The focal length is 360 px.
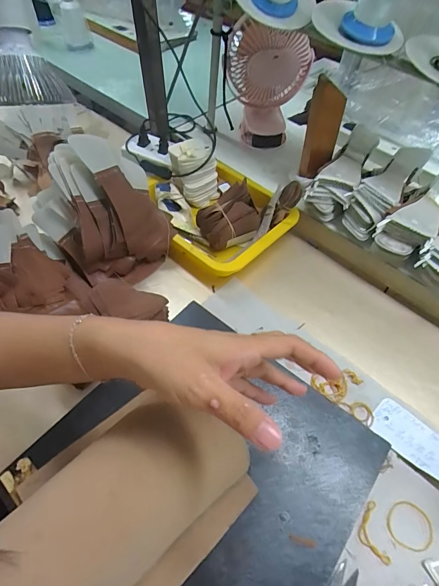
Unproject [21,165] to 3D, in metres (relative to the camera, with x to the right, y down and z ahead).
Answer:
(-0.374, -0.241, 0.673)

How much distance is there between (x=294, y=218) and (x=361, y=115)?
0.30 m

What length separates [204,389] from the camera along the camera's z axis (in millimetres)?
219

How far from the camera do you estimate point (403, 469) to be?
397 mm

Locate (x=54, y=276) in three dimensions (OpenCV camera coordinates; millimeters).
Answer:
(-240, -24, 516)

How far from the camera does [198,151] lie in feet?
2.04

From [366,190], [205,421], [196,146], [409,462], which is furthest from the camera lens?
[196,146]

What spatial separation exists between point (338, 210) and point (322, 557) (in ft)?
1.49

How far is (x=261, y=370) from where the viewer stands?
0.29 m

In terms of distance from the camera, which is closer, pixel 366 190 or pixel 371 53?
pixel 371 53

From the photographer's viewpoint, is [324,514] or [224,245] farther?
[224,245]

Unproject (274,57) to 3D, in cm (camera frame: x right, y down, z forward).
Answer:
(9.3, -40.2, 60.7)

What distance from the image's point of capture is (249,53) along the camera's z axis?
0.60 metres

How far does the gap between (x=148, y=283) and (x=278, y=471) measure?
1.041 feet

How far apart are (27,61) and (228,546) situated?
1.625 ft

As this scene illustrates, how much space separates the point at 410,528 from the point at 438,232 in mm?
359

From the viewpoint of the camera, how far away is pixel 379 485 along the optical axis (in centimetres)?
38.5

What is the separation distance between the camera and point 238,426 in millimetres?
212

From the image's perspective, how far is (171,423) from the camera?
270 millimetres

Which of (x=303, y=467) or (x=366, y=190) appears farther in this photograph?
(x=366, y=190)

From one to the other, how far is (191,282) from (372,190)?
0.30 metres

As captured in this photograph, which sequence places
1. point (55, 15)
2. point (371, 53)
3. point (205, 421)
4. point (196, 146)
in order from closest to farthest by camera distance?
point (205, 421) < point (371, 53) < point (196, 146) < point (55, 15)

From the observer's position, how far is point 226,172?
653 millimetres
